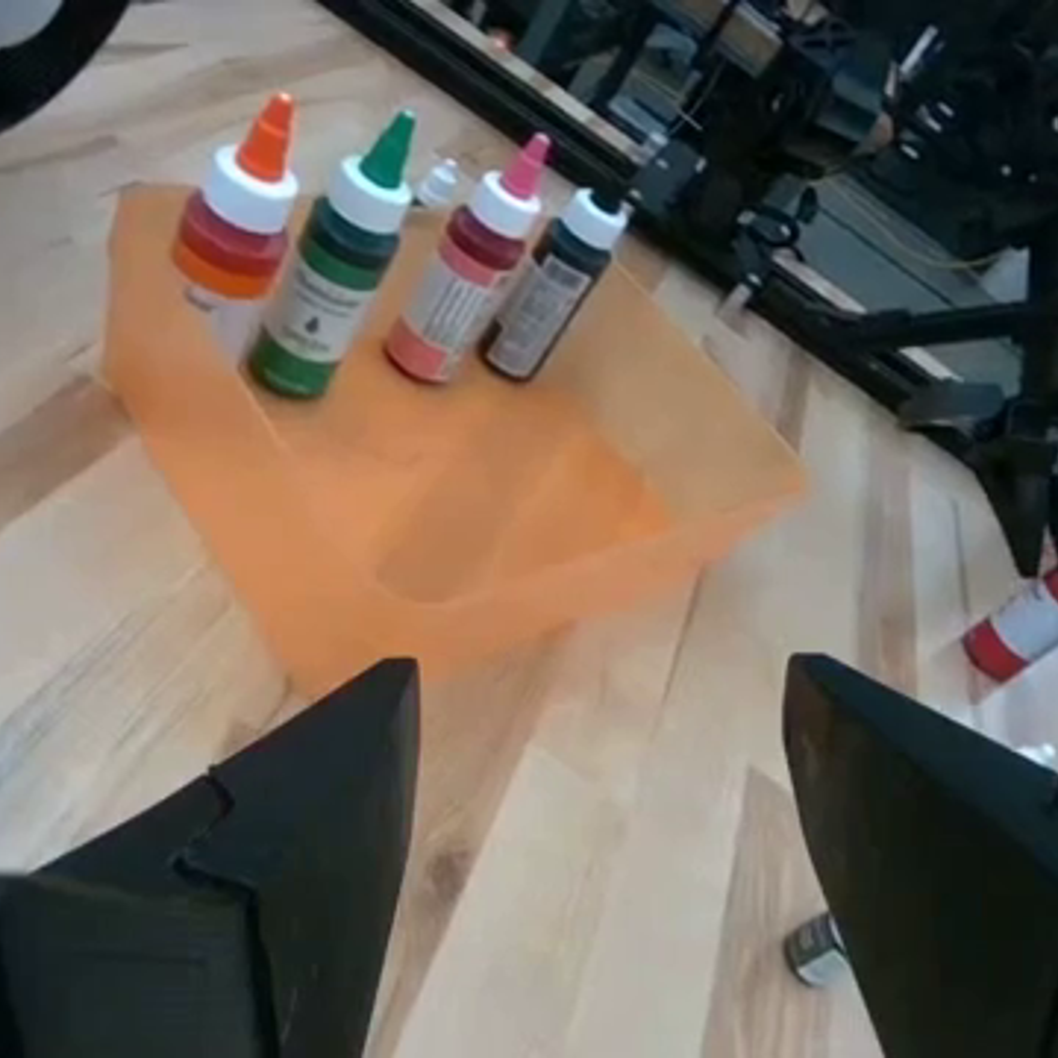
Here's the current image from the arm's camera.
Which side of the cap at x=254, y=189, right or left in the camera view, faces away from the pink-topped bottle at x=442, y=321?
left

To shift a digital zoom from framing the cap at x=254, y=189 to framing the pink-topped bottle at x=442, y=321, which horizontal direction must the view pan in the image, left or right?
right

